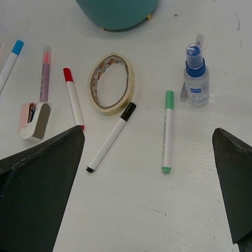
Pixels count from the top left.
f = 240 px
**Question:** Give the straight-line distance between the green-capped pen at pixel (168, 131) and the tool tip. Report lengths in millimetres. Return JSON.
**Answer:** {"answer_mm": 209}

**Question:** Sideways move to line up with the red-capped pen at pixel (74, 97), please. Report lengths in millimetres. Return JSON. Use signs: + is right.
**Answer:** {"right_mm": -136}

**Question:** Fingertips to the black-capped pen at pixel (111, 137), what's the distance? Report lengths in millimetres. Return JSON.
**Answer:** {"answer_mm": 233}

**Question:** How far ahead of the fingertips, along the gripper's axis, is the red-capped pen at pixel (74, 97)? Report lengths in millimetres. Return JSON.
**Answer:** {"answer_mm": 189}

